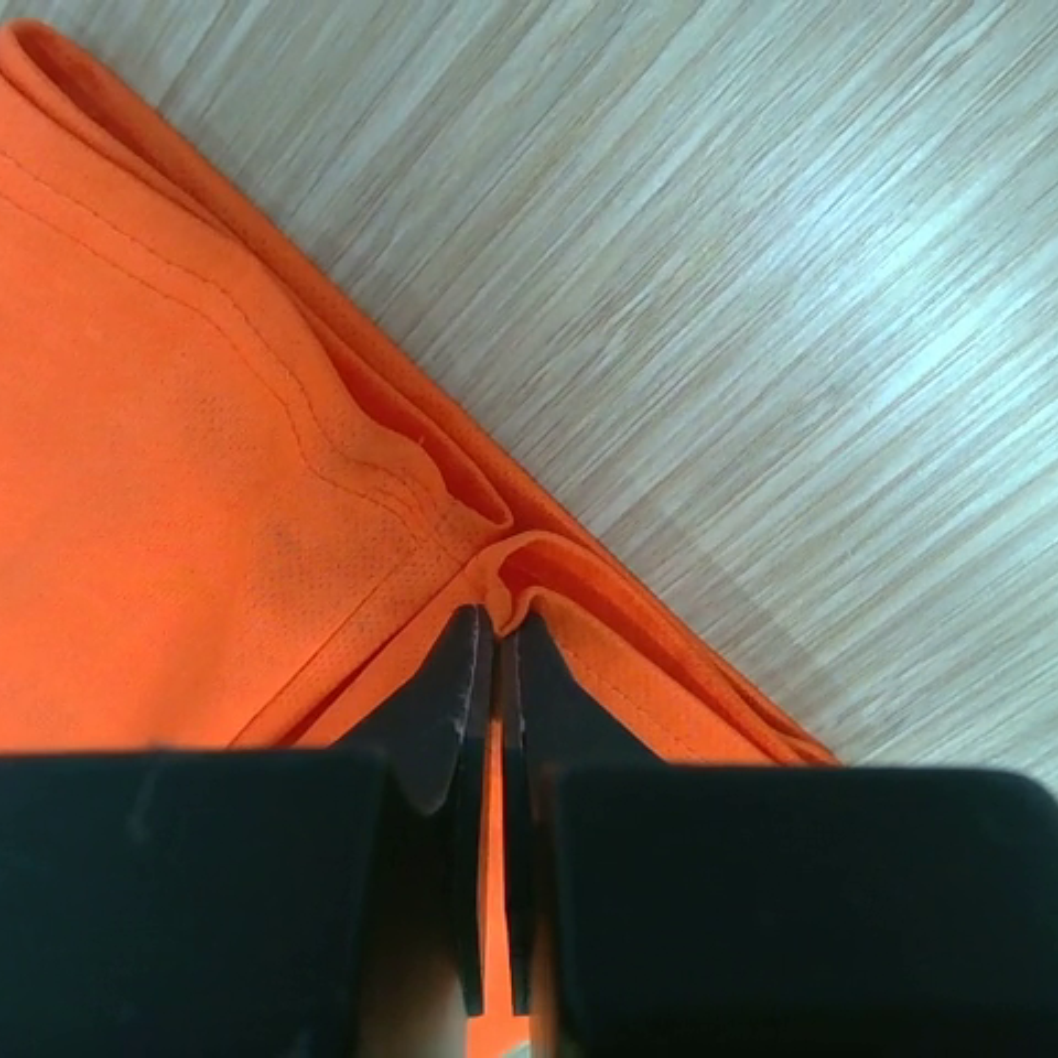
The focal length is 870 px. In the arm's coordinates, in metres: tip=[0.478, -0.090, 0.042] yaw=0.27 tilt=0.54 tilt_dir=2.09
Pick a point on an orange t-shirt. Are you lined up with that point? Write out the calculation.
Orange t-shirt: pixel (142, 497)
Going straight down, the gripper lands at: (512, 593)
Gap right in the picture ~ -0.074 m
Gap up in the picture ~ 0.015 m
Picture right, in the arm's axes = (cos(yaw), sin(yaw)) = (cos(0.27), sin(0.27)) = (0.964, 0.267)
Picture up, in the arm's axes = (-sin(yaw), cos(yaw)) = (-0.267, 0.964)
Move = gap right * picture right + gap up * picture up = -0.074 * (0.964, 0.267) + 0.015 * (-0.267, 0.964) = (-0.075, -0.005) m
Goal = tip + move = (0.478, -0.090) + (-0.075, -0.005) = (0.403, -0.095) m
Length of the move = sqrt((-0.075)**2 + (-0.005)**2) = 0.075 m
Lined up (within 0.02 m)? 0.075 >= 0.02, so no
